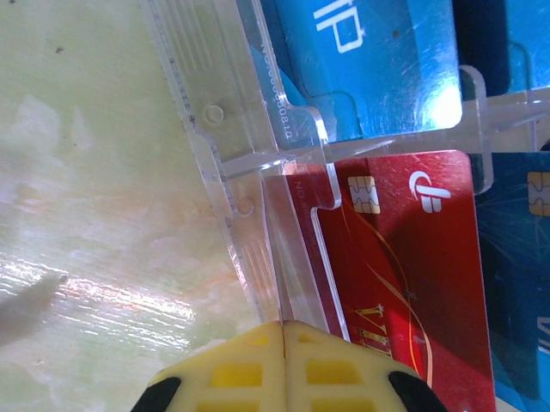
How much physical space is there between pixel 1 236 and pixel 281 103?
0.11 m

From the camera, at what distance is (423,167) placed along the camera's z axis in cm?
7.6

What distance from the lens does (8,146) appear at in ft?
0.36

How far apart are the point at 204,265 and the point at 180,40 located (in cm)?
8.4

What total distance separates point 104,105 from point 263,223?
0.07 meters

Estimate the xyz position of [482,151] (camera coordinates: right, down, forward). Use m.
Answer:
(0.042, -0.011, 0.067)

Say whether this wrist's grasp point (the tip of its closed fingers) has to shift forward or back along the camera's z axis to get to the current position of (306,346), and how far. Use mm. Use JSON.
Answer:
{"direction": "back", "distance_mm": 18}

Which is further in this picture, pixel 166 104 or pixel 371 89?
pixel 166 104

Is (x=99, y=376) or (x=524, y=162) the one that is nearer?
(x=524, y=162)

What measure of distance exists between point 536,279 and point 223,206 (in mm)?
101

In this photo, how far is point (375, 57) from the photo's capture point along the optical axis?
74 mm

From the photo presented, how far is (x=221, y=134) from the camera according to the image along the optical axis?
4.92 inches

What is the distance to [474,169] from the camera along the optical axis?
0.07 metres

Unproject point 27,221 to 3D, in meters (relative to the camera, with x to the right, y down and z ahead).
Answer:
(-0.087, 0.005, 0.116)

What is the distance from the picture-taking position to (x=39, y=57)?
10.6 cm

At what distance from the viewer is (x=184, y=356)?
14.2cm

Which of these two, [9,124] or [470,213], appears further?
[9,124]

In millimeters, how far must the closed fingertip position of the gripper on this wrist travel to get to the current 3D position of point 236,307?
54

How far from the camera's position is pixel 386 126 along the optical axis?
0.258 feet

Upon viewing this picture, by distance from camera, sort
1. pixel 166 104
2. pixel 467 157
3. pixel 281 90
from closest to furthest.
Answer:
pixel 467 157 < pixel 281 90 < pixel 166 104

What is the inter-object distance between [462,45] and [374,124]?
0.98 inches

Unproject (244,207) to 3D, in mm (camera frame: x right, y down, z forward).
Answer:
(-13, 0, 134)

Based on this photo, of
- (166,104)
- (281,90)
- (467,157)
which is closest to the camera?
(467,157)

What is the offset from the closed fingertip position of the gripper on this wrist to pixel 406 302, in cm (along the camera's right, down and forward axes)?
(3.6, -0.9, 0.3)

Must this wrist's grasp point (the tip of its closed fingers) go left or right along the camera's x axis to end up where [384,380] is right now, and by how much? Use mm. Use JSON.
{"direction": "right", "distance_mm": 18}

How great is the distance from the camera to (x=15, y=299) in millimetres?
121

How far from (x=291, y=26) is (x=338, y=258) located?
6.9 centimetres
